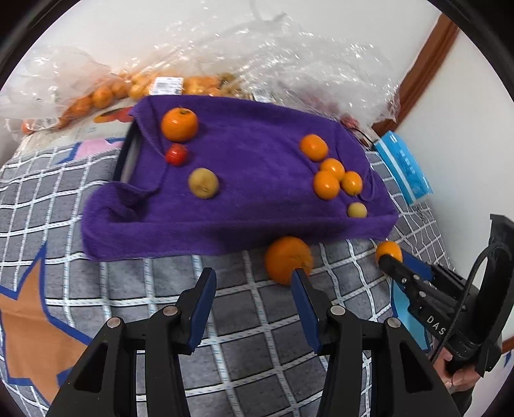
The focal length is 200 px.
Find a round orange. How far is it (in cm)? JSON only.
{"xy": [288, 254], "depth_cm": 15.1}
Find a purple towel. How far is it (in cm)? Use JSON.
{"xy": [247, 142], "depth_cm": 24.4}
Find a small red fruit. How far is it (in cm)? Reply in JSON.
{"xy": [175, 155], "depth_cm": 17.8}
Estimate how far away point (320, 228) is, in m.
0.172
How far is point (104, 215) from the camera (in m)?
0.112
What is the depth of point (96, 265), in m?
0.122
